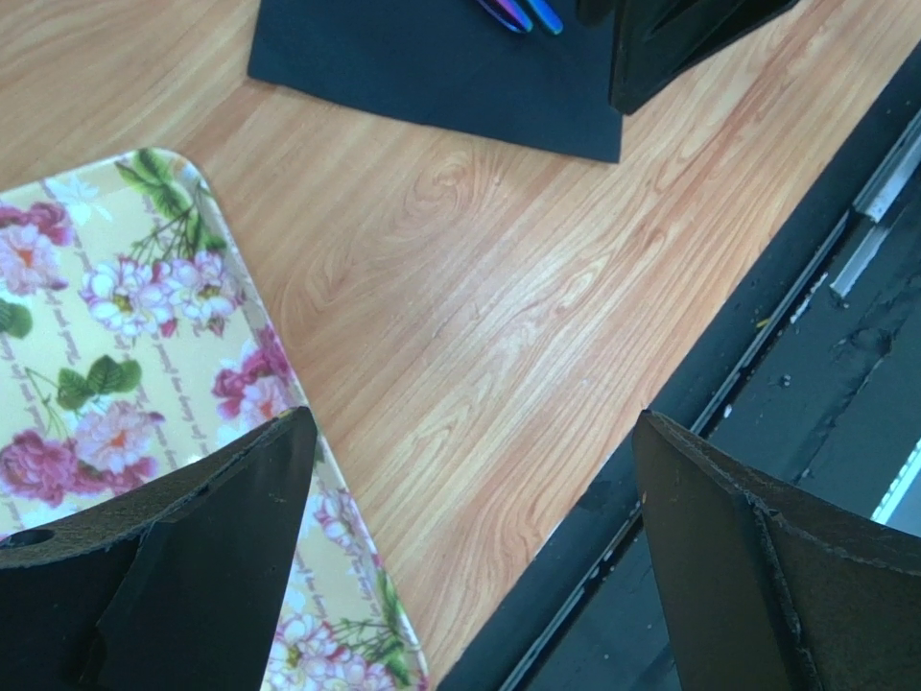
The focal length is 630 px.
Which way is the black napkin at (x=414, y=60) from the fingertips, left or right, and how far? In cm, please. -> 3.4 to the left
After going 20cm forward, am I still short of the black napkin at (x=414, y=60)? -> yes
